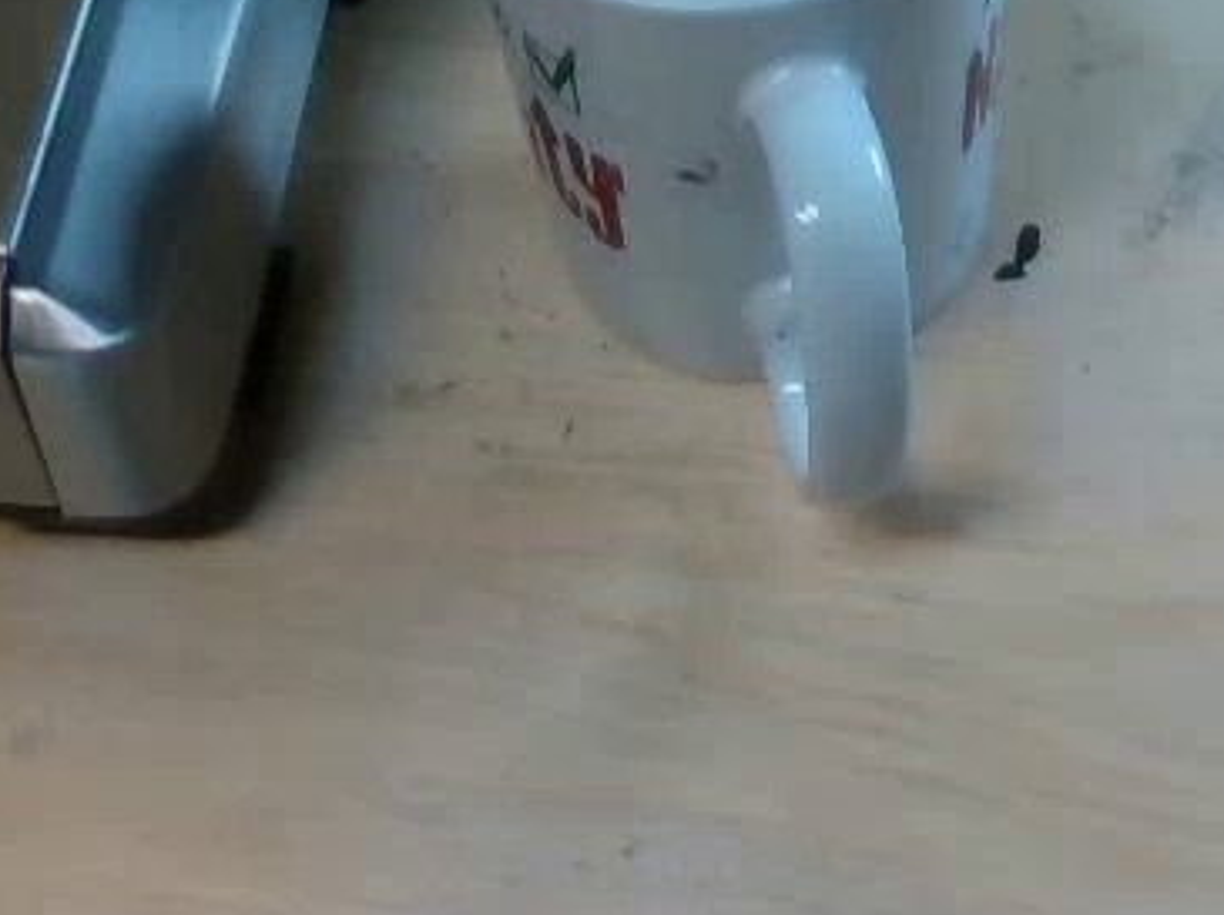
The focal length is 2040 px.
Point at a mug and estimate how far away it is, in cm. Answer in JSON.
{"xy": [736, 105], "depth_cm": 30.0}
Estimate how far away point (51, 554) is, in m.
0.369
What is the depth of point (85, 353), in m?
0.327
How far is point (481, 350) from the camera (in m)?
0.378
